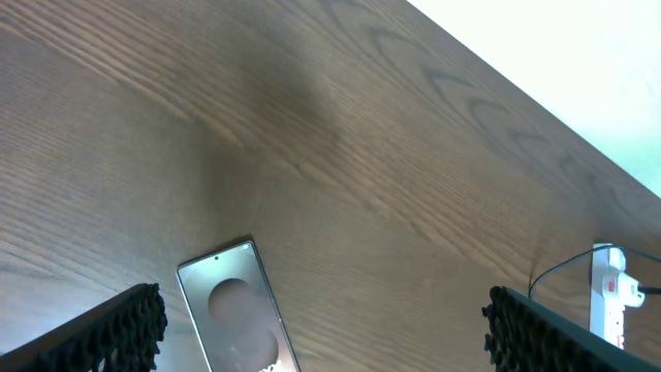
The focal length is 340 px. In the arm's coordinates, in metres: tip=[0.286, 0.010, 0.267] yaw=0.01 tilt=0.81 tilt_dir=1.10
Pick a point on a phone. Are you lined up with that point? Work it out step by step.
Phone: at (223, 282)
Going straight down, the gripper lands at: (209, 278)
Gap right in the image ≈ 0.014 m
Gap up in the image ≈ -0.005 m
Image right, in the arm's axes = (cos(yaw), sin(yaw)) = (cos(0.01), sin(0.01)) = (1.000, 0.010)
Image up, in the arm's axes = (-sin(yaw), cos(yaw)) = (-0.010, 1.000)
Move = gap right × image right + gap up × image up = 0.014 × (1.000, 0.010) + (-0.005) × (-0.010, 1.000) = (0.014, -0.005) m
Goal = tip + move = (0.286, 0.010) + (0.014, -0.005) = (0.300, 0.005) m
Distance to move = √(0.014² + (-0.005)²) = 0.015 m
Lined up (within 0.02 m)? 0.015 < 0.02, so yes
